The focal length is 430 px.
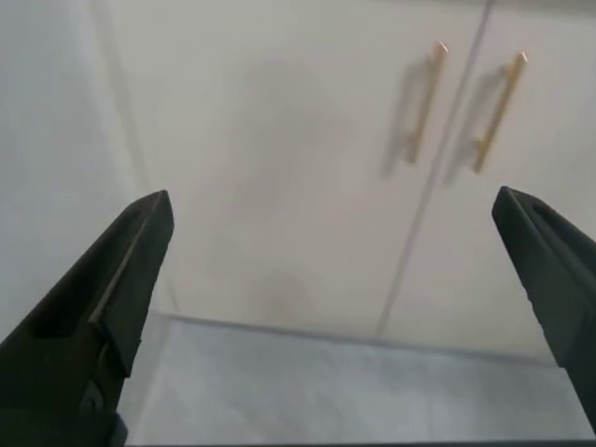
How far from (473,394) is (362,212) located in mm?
551

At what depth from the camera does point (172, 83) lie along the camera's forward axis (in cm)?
50.5

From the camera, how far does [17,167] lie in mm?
393

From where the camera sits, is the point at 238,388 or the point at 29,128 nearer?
the point at 29,128

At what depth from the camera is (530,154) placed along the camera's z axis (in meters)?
0.54

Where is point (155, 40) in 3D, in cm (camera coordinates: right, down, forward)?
(-15.6, -19.9, 47.1)

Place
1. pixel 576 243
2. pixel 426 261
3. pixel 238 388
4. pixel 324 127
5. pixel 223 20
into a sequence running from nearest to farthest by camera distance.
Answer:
pixel 576 243 → pixel 223 20 → pixel 324 127 → pixel 426 261 → pixel 238 388

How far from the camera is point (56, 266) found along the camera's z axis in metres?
0.47

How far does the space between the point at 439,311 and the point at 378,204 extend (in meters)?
0.31

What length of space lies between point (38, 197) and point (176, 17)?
0.23 m

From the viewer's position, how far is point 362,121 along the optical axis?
1.710ft

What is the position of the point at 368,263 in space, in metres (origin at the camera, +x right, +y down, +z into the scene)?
(0.115, 0.067, 0.712)

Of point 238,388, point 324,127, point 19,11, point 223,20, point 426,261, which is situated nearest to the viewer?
point 19,11

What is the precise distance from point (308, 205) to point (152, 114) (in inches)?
9.50

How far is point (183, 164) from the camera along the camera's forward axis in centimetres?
59.0

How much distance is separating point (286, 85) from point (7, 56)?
26.6 cm

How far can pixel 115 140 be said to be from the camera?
0.55 meters

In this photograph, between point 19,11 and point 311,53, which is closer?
point 19,11

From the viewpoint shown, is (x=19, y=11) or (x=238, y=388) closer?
(x=19, y=11)

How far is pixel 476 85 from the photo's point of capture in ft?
1.56

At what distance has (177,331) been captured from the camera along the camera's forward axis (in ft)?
3.18

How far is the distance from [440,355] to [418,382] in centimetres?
8.8

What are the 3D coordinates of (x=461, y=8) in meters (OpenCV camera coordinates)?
(0.161, -0.211, 0.421)
